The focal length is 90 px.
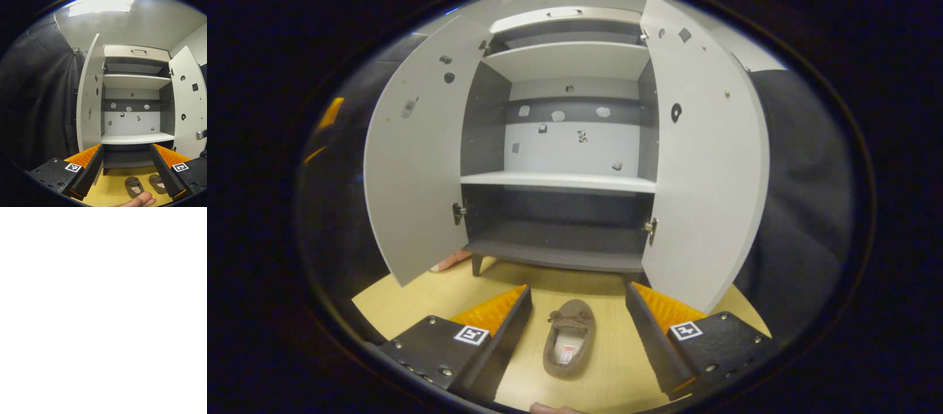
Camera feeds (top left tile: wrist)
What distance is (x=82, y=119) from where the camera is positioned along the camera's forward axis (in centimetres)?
27.2

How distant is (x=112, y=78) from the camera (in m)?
0.626

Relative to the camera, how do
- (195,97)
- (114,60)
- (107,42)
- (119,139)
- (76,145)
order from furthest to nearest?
(107,42) > (76,145) > (114,60) > (119,139) > (195,97)

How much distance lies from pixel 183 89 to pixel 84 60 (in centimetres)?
103.7

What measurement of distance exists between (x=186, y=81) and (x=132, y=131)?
2.001 feet

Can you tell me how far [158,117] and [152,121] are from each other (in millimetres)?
72

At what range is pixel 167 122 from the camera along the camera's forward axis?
546 mm

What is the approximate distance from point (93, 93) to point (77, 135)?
21.6 cm

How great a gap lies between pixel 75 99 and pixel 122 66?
1.924 feet

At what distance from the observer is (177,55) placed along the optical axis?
0.370 metres

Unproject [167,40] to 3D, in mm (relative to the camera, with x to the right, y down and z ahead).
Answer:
(1193, -1565, 1128)

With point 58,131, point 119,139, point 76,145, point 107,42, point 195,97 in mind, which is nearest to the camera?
point 195,97

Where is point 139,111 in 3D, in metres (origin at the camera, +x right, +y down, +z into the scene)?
(0.303, 0.075, 0.743)

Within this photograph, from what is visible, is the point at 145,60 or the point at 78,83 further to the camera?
the point at 78,83

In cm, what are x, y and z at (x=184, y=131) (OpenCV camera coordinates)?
(42.0, 17.9, 32.7)

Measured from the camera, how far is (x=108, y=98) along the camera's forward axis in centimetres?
79.5

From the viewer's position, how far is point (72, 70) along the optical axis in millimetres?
969

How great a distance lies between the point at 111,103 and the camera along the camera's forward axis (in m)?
0.785

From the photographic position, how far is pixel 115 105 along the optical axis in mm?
779

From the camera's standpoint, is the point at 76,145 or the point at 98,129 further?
the point at 76,145

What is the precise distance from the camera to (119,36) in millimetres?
1408

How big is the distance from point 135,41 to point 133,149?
2211 millimetres

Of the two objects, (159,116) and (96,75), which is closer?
(96,75)
